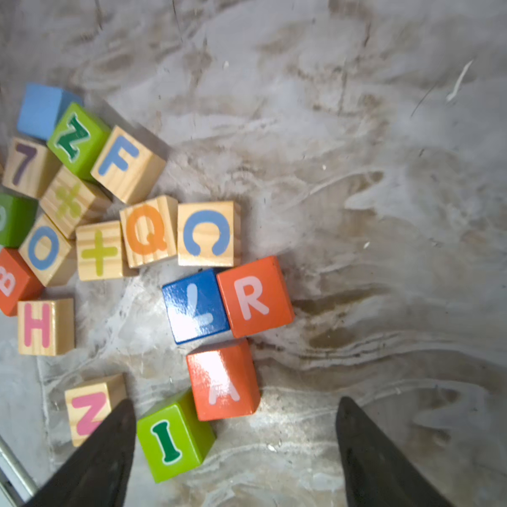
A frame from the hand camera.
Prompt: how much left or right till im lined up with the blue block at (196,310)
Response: left 0.021m

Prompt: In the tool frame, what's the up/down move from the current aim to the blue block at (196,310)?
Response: up 0.002m

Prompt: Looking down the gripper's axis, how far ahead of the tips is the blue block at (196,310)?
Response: 0.049m

